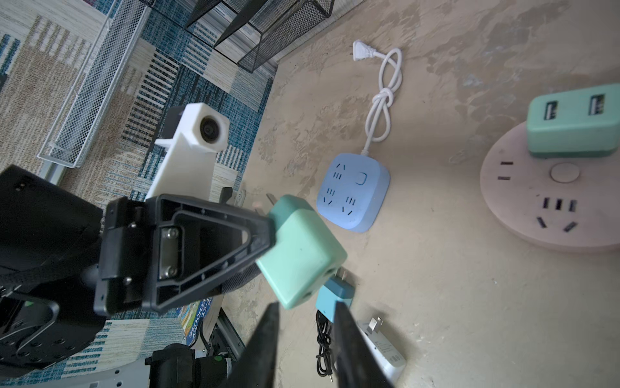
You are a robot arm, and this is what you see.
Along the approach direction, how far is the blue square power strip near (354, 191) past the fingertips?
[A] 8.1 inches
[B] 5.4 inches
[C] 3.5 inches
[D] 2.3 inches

A

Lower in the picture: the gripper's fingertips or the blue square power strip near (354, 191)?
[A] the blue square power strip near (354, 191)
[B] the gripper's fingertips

B

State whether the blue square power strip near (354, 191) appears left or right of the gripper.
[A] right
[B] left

A

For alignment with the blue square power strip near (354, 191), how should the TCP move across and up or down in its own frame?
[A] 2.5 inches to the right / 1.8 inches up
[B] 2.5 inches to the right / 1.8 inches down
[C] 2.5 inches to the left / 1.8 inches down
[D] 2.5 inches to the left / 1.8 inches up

B

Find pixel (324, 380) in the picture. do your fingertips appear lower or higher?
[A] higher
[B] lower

A

